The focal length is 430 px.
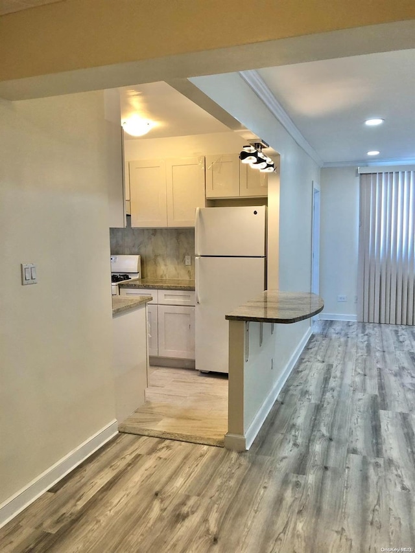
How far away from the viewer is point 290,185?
4.30 metres

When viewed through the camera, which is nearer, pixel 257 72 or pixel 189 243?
pixel 257 72

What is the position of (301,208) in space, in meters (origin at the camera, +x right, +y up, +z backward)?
(1.09, 0.79, -4.97)

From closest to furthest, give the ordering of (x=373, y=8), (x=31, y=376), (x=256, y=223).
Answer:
(x=373, y=8) < (x=31, y=376) < (x=256, y=223)

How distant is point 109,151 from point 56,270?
3.09 ft

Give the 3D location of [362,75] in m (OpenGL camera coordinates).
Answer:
(1.04, 1.36, -2.88)

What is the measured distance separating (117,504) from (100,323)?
3.47 ft

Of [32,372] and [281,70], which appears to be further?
[281,70]

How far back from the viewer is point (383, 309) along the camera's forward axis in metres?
6.59

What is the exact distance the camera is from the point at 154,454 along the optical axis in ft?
8.80

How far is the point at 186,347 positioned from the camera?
4.51 meters

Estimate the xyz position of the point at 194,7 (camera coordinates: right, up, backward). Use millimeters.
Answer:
(-42, 903, -1431)

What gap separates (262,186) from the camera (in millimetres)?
4199

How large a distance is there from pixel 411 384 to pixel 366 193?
346 centimetres

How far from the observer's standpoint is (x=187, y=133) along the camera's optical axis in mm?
4461

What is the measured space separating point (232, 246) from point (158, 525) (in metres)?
2.60

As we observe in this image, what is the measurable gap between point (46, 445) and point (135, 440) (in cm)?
72

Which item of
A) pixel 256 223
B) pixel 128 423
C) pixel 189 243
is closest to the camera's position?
pixel 128 423

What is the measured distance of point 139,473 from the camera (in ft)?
8.09

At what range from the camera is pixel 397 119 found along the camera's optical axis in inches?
159

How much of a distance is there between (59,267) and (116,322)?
79 centimetres

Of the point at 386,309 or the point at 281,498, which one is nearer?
the point at 281,498

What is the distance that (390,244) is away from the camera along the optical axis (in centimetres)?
647
